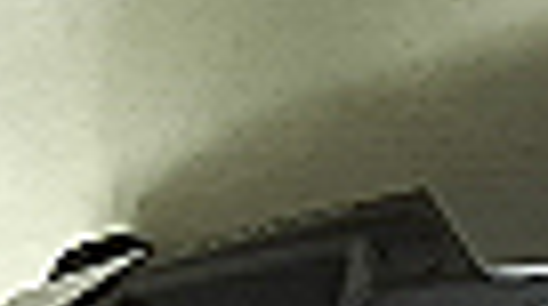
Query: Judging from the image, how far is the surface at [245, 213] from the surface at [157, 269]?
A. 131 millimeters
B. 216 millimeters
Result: B.
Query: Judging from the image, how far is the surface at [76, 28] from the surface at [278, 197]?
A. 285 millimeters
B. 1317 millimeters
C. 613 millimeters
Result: A.
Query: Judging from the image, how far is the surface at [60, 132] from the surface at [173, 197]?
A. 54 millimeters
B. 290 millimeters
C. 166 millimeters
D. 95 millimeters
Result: C.
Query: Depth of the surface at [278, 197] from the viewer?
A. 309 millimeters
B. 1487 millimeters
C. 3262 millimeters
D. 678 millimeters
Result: D.
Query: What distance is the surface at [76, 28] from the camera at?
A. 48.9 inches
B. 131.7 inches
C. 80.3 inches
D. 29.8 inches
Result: D.
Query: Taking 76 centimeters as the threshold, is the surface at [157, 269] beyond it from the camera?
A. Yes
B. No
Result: B.
